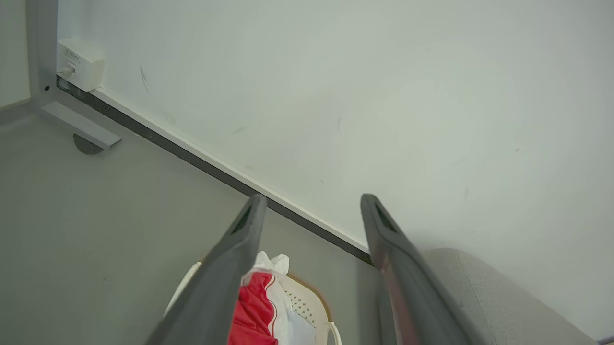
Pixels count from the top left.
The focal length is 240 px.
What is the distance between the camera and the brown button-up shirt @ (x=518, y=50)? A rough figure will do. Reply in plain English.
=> No brown button-up shirt in view, so I can't say.
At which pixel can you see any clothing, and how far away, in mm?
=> (x=254, y=311), 425mm
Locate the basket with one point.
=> (x=307, y=302)
